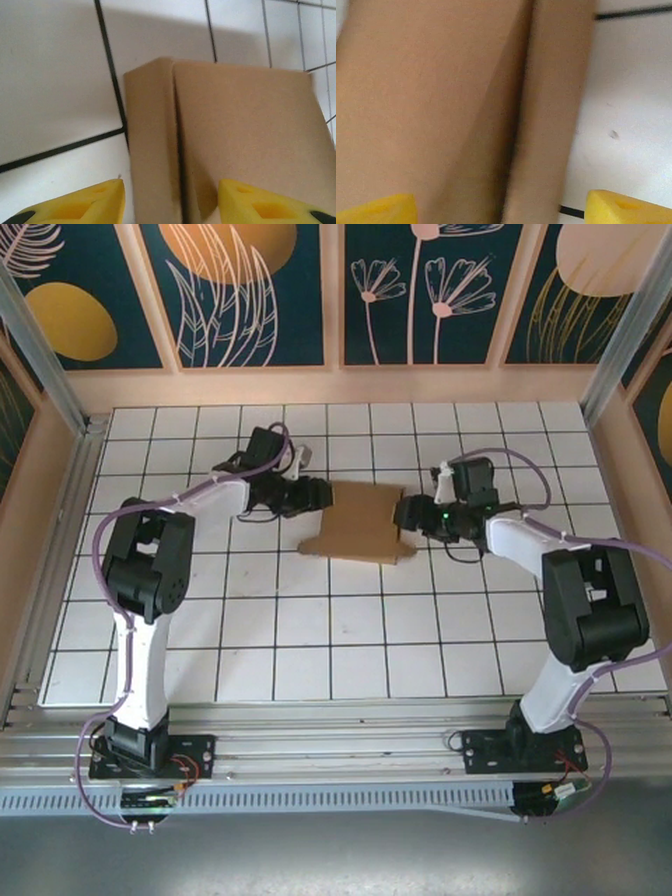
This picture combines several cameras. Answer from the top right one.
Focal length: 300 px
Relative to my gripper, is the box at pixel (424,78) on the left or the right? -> left
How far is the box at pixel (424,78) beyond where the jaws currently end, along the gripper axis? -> 0.06 metres
